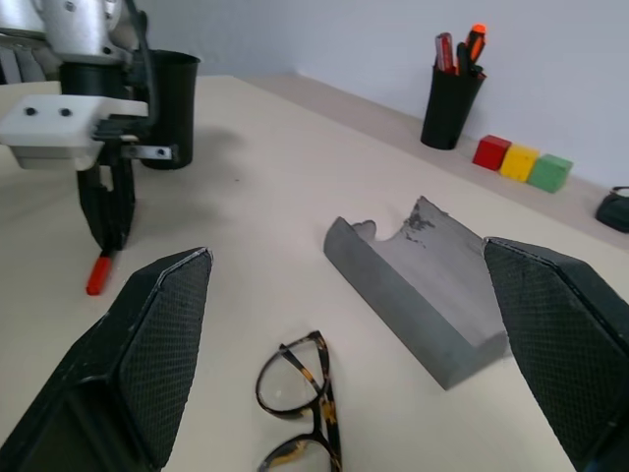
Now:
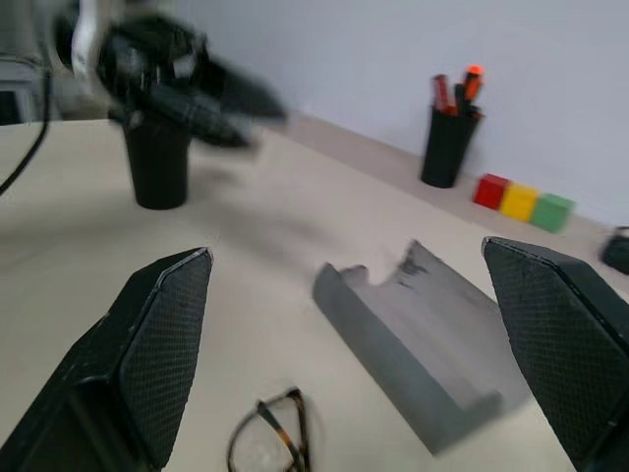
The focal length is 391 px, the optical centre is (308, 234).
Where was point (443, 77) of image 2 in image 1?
[447, 35]
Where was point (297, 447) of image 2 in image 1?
[319, 384]
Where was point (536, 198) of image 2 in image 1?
[535, 159]
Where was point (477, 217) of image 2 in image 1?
[478, 179]
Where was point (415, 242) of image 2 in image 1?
[422, 198]
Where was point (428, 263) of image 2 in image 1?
[434, 217]
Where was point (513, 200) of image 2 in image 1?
[513, 161]
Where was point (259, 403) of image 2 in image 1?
[281, 346]
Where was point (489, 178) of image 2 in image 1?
[491, 140]
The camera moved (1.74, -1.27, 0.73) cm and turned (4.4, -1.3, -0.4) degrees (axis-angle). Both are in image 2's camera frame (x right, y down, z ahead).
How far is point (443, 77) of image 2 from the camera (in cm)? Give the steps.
Match in image 1: (447, 35)
Lens distortion: small
With the camera's turn undone = (447, 35) rotated by (-4.4, 1.3, 0.4) degrees = (453, 71)
Disparity in x = 453 - 443 = 10 px
Pixels from centre = 453 - 308 = 145 px
Depth = (focal length * move right - pixels from centre * move ahead) / disparity = (391 * 1.74 - 145 * 0.73) / 10 = (680.34 - 105.85) / 10 = 574.49 / 10 = 57.4 cm
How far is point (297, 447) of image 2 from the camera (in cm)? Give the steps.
Match in image 1: (319, 384)
Lens distortion: small
With the camera's turn undone = (319, 384) rotated by (-4.4, 1.3, 0.4) degrees = (327, 420)
Disparity in x = 327 - 297 = 30 px
Pixels from centre = 327 - 308 = 19 px
Depth = (focal length * move right - pixels from centre * move ahead) / disparity = (391 * 1.74 - 19 * 0.73) / 30 = (680.34 - 13.87) / 30 = 666.47 / 30 = 22.2 cm
